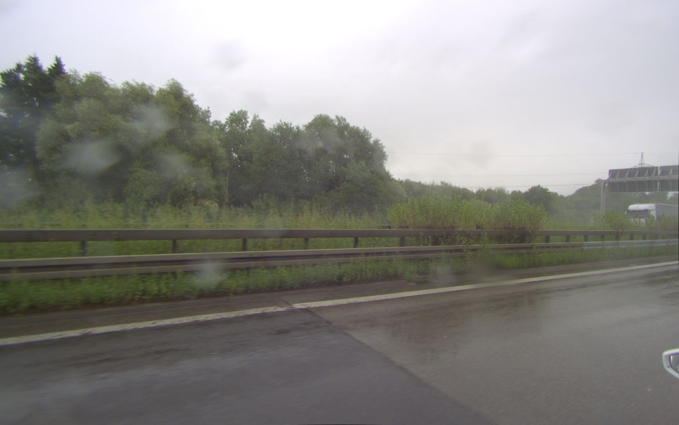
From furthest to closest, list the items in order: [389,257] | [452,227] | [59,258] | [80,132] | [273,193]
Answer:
1. [273,193]
2. [80,132]
3. [452,227]
4. [389,257]
5. [59,258]

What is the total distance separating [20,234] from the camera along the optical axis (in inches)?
205

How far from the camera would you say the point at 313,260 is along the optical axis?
24.3 feet

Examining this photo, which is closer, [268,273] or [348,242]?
[268,273]

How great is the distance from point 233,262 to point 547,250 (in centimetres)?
1007

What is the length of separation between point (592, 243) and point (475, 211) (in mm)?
6582

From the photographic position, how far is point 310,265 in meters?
7.27

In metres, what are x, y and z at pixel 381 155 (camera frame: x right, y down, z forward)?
(5.33, -7.72, 46.72)

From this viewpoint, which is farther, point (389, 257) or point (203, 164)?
point (203, 164)

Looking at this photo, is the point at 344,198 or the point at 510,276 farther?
the point at 344,198

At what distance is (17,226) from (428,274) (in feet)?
27.9

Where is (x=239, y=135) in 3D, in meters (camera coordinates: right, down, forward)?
(-15.24, -11.32, 51.88)

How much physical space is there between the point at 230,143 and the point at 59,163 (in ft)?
74.9

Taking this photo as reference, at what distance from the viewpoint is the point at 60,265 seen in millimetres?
5369

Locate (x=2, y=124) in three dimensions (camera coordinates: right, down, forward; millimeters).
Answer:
(-35845, -9159, 36743)

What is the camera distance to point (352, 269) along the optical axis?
25.2 ft

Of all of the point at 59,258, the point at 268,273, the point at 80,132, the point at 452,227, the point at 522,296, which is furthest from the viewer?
the point at 80,132

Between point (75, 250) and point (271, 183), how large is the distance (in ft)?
107

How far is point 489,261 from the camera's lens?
33.0ft

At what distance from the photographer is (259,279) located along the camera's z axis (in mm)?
6623

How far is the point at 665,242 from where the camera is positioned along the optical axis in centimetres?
1648

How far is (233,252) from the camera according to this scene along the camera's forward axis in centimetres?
654

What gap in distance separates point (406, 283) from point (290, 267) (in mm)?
2967
